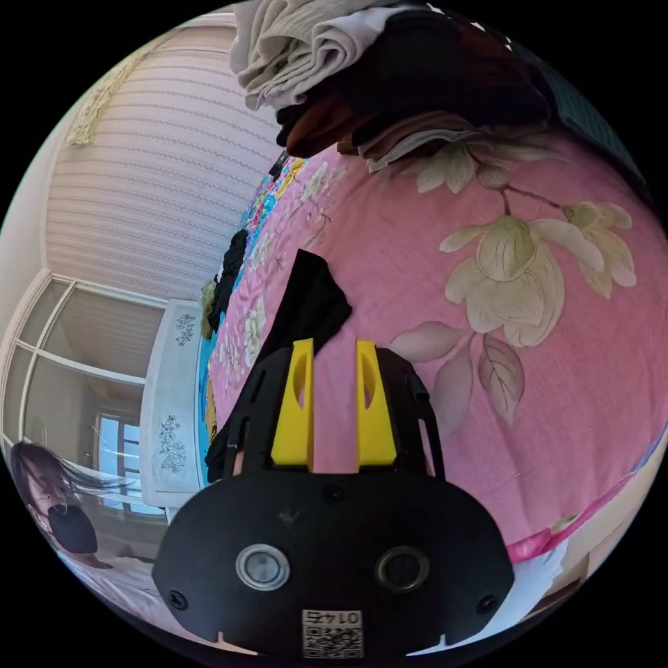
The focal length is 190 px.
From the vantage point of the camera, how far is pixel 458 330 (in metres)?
0.118

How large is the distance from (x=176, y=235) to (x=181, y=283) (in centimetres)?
56.7

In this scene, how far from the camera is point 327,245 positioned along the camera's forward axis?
0.851 ft

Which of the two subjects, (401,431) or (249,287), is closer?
(401,431)

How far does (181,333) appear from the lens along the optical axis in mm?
1603

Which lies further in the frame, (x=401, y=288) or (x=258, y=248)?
(x=258, y=248)

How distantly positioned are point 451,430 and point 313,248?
300 millimetres

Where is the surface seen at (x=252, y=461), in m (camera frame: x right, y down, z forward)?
(-0.029, 0.040, 0.056)

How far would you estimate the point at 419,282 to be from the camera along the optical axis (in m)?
0.146

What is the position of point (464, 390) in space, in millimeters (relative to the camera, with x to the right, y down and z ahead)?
(82, 31, 108)

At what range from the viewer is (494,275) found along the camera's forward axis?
10.2 centimetres

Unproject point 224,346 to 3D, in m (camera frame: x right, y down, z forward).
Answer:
(-0.463, 0.018, 0.731)

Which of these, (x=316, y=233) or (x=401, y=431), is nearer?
(x=401, y=431)

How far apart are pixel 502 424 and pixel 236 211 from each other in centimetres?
206.8

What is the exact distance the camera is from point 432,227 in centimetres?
14.0

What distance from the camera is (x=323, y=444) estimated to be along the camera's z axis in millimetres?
194

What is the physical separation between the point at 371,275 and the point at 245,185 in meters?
1.851

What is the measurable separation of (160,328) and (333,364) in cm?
217.4

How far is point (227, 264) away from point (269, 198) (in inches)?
17.09

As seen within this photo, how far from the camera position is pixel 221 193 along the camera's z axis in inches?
47.76

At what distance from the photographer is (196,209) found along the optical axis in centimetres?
121.6

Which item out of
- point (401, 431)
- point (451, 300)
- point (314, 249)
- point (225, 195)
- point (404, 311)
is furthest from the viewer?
point (225, 195)

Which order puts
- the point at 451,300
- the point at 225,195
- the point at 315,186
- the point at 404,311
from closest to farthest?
1. the point at 451,300
2. the point at 404,311
3. the point at 315,186
4. the point at 225,195
